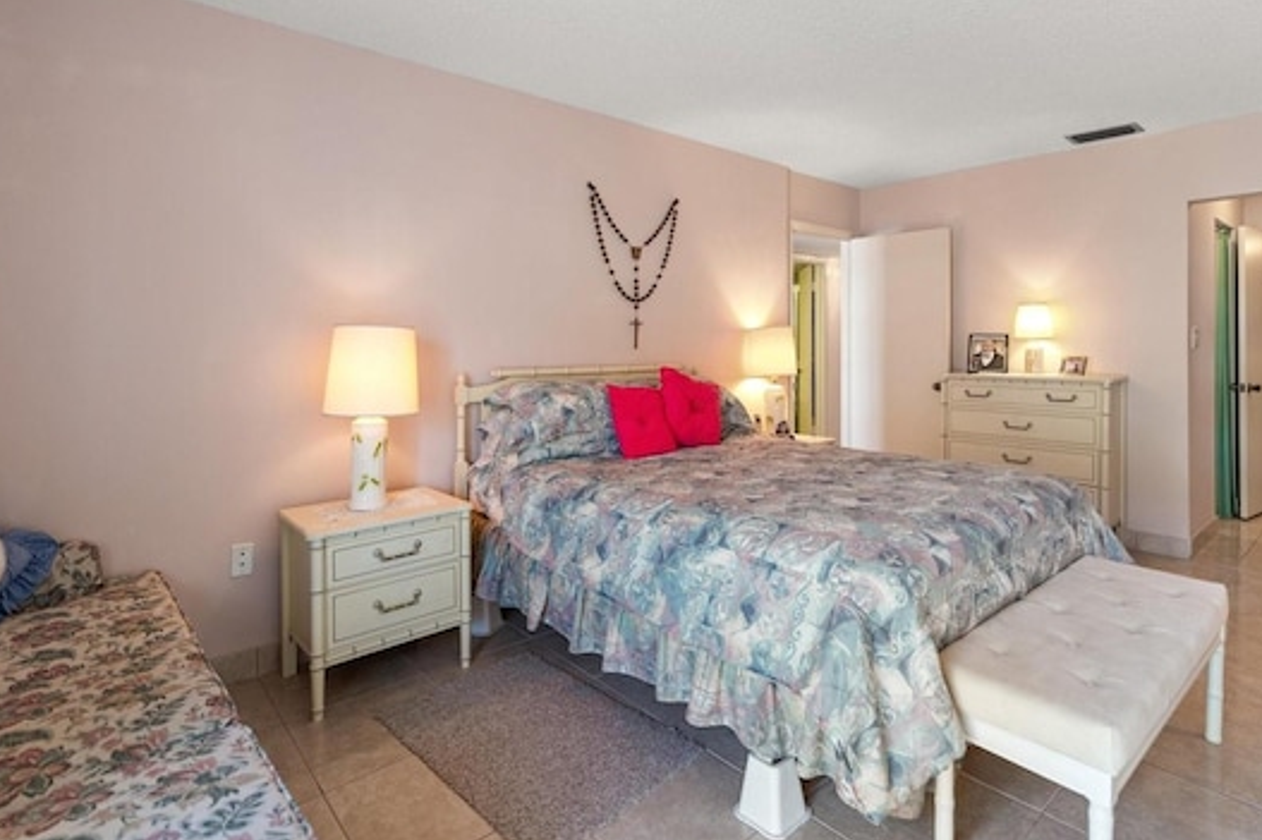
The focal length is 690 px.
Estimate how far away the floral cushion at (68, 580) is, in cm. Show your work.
Endpoints: (22, 608), (104, 582)
Real span ≈ 25.8 cm
Span in pixels = sqrt((104 - 22)^2 + (608 - 582)^2) = 86 px
Depth = focal length * real span / span in pixels = 690 * 25.8 / 86 = 207.0 cm
